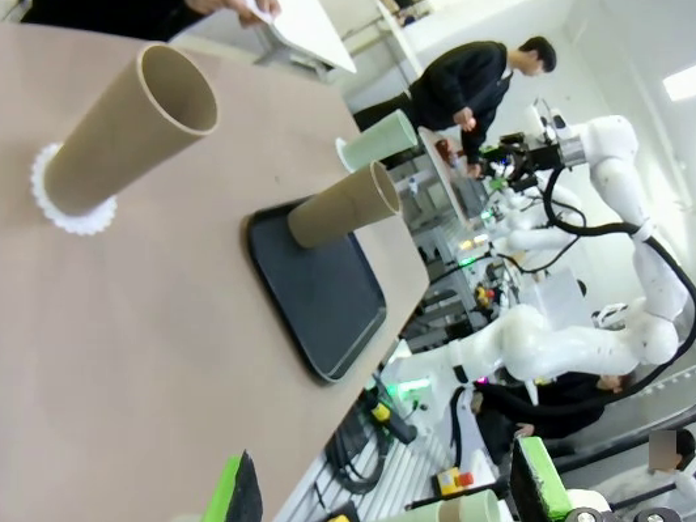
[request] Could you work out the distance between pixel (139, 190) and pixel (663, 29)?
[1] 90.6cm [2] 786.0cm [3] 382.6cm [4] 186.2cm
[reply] 3
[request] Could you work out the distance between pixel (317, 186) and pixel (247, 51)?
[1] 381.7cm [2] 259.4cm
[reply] 2
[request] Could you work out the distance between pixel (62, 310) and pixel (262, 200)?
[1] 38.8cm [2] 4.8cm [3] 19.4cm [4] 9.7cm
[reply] 1
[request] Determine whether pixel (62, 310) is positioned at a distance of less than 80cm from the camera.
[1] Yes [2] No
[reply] 1
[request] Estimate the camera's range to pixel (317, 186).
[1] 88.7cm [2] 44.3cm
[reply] 1
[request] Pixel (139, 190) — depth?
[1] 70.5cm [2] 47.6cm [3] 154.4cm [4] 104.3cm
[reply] 2
